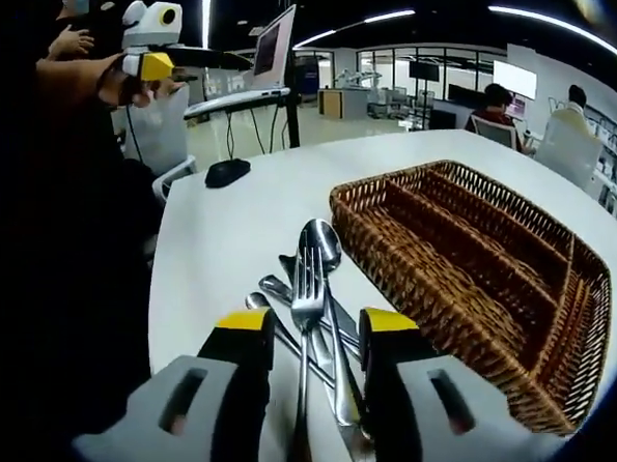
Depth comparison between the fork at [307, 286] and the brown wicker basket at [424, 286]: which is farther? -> fork
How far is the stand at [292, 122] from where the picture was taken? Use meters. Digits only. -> 0.677
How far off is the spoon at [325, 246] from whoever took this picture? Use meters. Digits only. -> 0.218
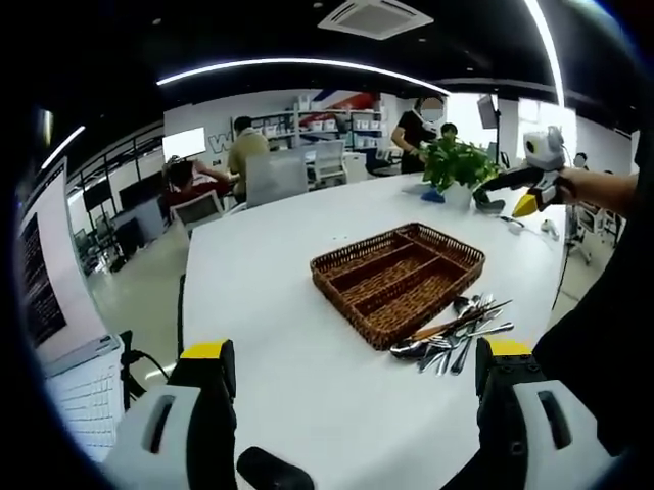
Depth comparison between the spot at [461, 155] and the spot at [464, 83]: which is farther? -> spot at [464, 83]
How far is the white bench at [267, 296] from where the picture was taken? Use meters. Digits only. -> 0.444
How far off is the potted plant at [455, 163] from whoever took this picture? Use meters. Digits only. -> 0.743
